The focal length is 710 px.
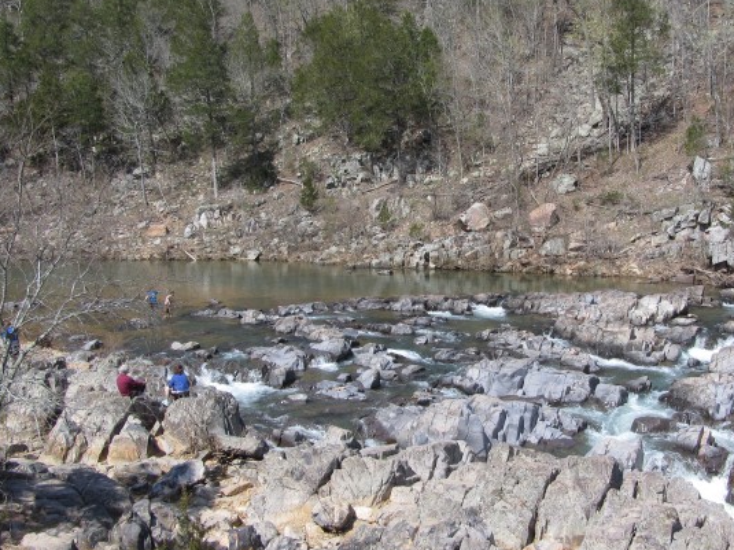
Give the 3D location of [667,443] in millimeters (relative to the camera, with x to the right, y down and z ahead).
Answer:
(6687, 3758, 15400)

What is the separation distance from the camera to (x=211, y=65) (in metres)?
54.6

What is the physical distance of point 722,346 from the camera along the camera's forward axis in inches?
878

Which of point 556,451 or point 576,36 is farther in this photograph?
point 576,36

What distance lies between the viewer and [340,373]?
22.4 metres

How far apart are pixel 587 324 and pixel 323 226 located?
26.0 meters

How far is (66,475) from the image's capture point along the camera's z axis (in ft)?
46.0

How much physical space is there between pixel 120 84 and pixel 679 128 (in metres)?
41.1

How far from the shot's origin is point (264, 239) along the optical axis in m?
48.6

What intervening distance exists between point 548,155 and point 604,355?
2664cm

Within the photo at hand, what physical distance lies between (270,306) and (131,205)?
87.9ft

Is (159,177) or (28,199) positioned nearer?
(28,199)

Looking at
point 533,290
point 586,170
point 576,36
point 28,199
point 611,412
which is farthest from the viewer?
point 576,36

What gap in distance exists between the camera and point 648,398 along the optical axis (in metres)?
18.4

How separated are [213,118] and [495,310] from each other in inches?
1313

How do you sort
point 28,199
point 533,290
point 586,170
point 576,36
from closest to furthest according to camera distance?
point 28,199, point 533,290, point 586,170, point 576,36

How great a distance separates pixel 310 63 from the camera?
180 feet

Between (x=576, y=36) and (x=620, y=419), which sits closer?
(x=620, y=419)

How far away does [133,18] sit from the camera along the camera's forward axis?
6083 cm

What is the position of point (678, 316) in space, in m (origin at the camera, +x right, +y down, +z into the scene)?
(11.70, 1.54, 25.92)

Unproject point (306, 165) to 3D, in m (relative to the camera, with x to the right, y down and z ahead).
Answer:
(-4.25, -7.88, 51.73)

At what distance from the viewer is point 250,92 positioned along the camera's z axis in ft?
191

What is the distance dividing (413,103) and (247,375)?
32.8 metres
